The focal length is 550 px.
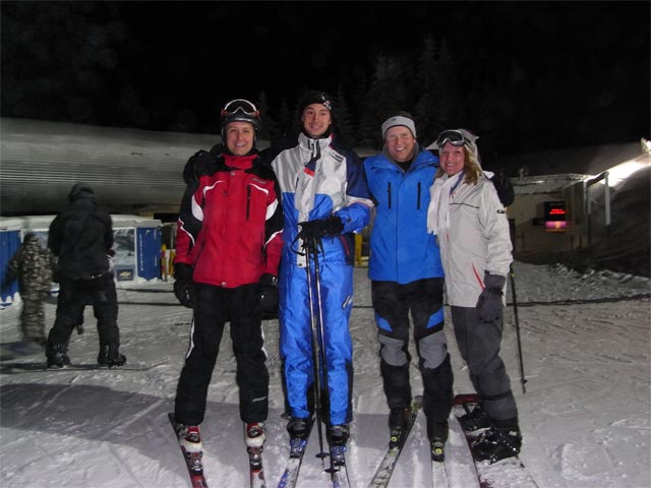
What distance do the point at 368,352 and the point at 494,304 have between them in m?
3.10

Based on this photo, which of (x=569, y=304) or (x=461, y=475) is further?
(x=569, y=304)

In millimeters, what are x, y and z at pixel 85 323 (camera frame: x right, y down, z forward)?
(-3765, 1255, 8703)

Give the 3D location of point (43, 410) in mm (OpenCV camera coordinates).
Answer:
(-2220, 1308, 4355)

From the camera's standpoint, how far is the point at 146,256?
1459cm

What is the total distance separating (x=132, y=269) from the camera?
14.2 metres

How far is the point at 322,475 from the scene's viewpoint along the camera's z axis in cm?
321

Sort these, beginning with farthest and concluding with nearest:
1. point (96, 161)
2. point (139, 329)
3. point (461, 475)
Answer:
point (96, 161), point (139, 329), point (461, 475)

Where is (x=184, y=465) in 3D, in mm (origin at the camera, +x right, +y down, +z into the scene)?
(-854, 1342, 3357)

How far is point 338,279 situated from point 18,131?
15.8m

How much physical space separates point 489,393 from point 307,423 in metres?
1.16

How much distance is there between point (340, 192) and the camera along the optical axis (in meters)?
3.53

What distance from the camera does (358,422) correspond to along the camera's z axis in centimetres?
401

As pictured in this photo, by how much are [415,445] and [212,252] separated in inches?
70.7

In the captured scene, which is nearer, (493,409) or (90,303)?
(493,409)

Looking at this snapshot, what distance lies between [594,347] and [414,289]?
4000 millimetres

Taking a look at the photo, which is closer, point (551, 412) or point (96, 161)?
point (551, 412)

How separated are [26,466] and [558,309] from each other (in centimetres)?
827

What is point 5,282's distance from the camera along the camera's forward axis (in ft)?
21.5

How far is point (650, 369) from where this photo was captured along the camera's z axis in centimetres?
535

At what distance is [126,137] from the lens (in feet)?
59.4

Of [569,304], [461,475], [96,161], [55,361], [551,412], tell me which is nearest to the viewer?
[461,475]

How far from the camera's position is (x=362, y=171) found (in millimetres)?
3621
